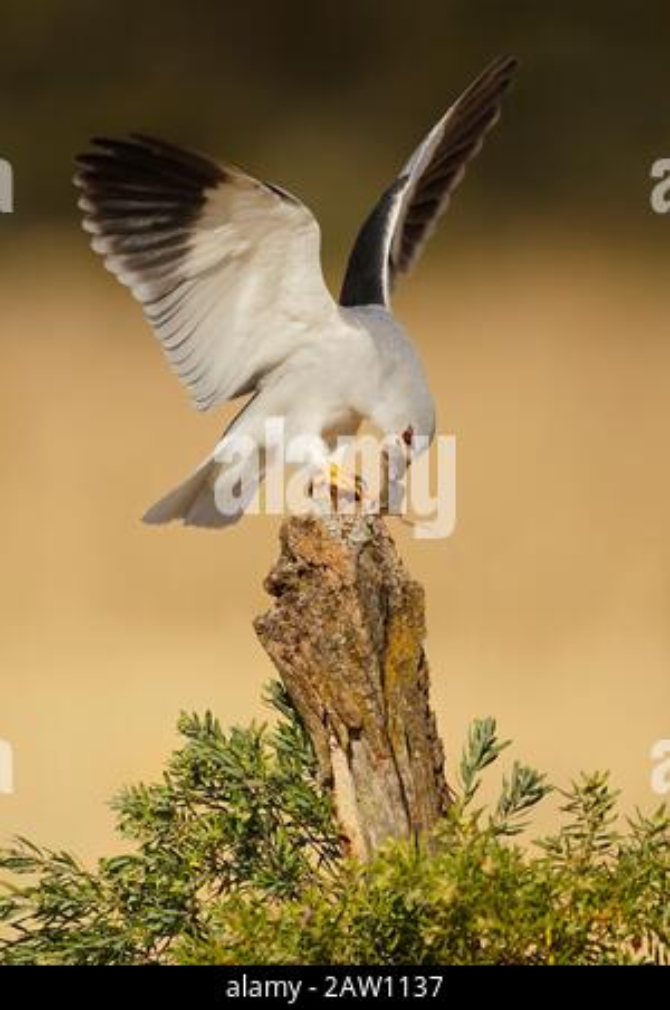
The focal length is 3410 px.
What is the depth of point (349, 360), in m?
2.68
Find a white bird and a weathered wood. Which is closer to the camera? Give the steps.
White bird: at (278, 291), depth ~ 273.7 cm
Weathered wood: at (358, 673), depth ~ 212.4 cm
Depths: 212.4 < 273.7
Answer: weathered wood
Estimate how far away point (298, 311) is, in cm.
273.5
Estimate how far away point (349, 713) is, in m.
2.12
